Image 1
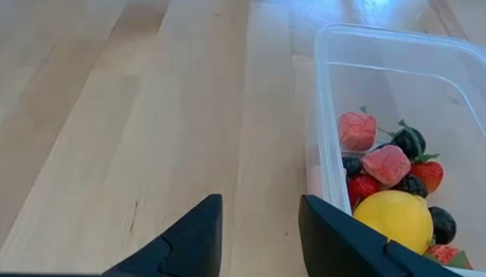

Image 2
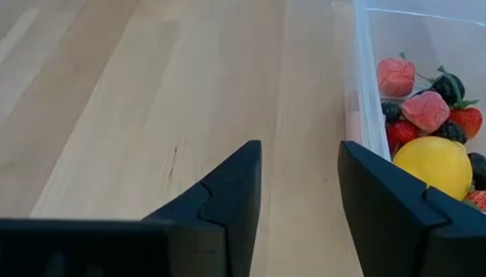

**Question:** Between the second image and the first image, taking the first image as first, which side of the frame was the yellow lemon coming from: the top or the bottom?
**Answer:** the bottom

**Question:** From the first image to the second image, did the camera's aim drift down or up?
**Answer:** down

